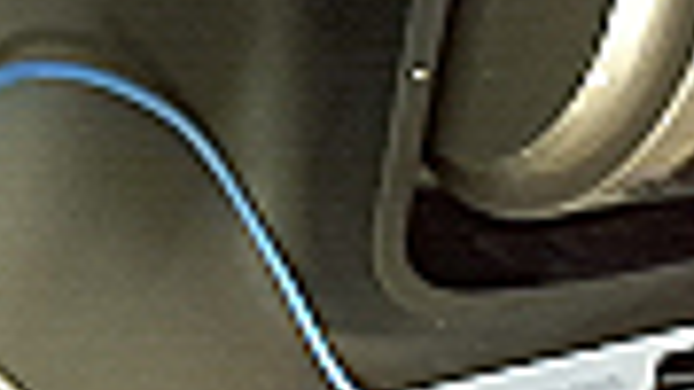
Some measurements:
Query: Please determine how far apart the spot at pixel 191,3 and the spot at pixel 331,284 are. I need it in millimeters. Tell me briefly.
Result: approx 99 millimeters
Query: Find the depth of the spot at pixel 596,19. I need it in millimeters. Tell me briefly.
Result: Roughly 145 millimeters from the viewpoint.
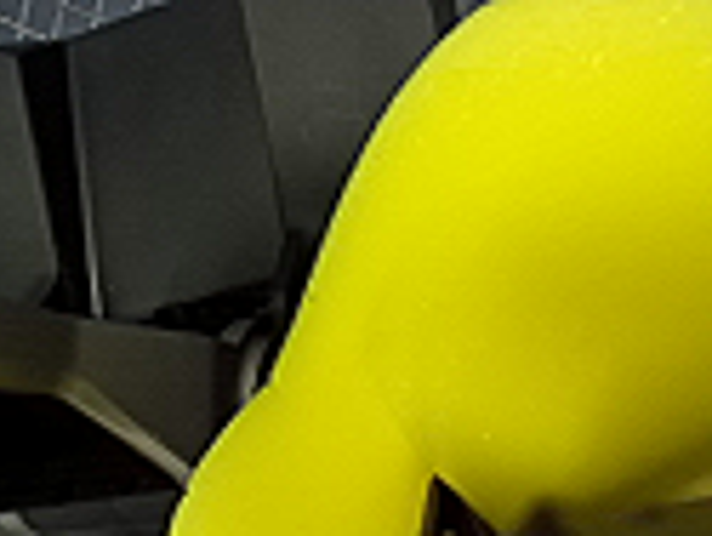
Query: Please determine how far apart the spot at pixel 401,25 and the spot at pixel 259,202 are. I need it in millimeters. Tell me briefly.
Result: approx 164 millimeters
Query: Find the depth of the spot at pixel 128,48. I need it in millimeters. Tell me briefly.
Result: Roughly 420 millimeters from the viewpoint.
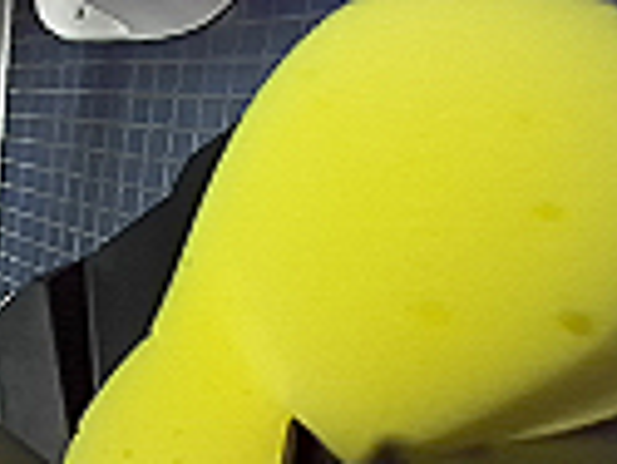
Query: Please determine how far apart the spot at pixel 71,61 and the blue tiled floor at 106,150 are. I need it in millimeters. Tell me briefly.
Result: approx 201 millimeters
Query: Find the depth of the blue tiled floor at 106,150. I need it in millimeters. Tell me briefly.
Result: Roughly 729 millimeters from the viewpoint.
